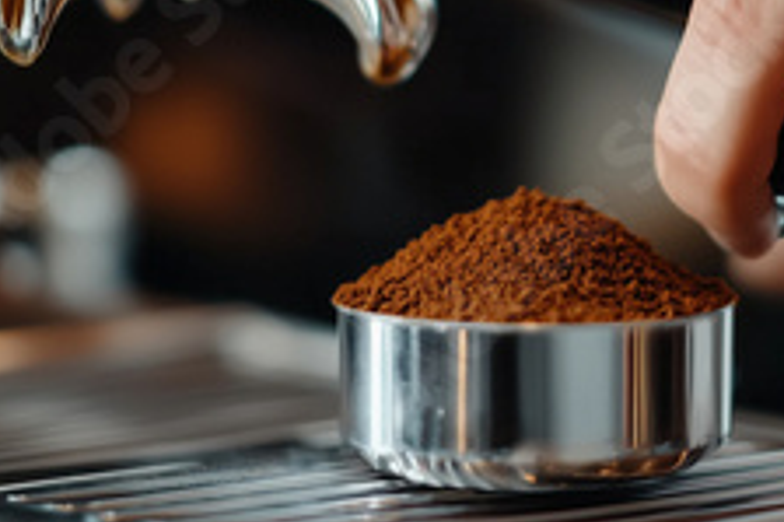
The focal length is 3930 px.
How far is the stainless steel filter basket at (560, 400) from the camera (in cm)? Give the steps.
Edges: (341, 397), (732, 397)
True size ≈ 5.8 cm
Size in the image = 732 - 341 = 391 px
Distance = focal length × true size / size in the image = 3930 × 5.8 / 391 = 58.3 cm
